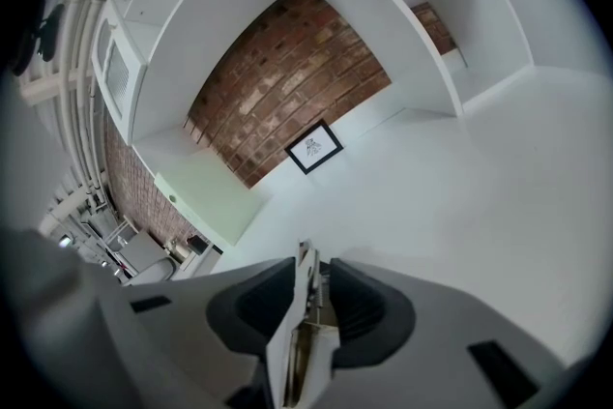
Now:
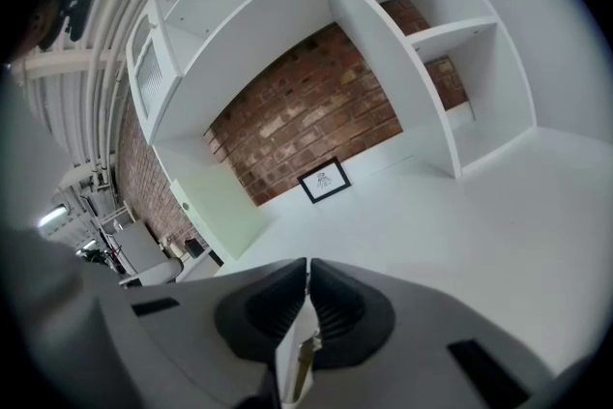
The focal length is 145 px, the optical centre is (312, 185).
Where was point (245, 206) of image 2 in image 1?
[236, 190]
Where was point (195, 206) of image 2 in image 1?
[182, 197]
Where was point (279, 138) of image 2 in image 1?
[260, 112]
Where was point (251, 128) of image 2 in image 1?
[230, 107]
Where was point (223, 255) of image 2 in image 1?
[220, 243]
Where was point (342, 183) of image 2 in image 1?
[333, 147]
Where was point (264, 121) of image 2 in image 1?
[241, 97]
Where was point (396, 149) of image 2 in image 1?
[387, 102]
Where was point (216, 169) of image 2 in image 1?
[198, 156]
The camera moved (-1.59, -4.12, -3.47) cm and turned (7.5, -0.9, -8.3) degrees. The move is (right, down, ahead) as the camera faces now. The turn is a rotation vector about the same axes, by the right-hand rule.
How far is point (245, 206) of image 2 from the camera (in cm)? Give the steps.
Match in image 1: (236, 190)
Lens distortion: small
Without the rotation = (236, 190) rotated by (-7.5, 0.9, 8.3) degrees = (237, 198)
Shift in x = 237 − 245 = -8 px, too small to triangulate
Depth by eye ≈ 56.4 cm
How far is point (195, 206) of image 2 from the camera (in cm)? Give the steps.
Match in image 1: (182, 197)
Lens distortion: too large to triangulate
Depth by eye ≈ 37.8 cm
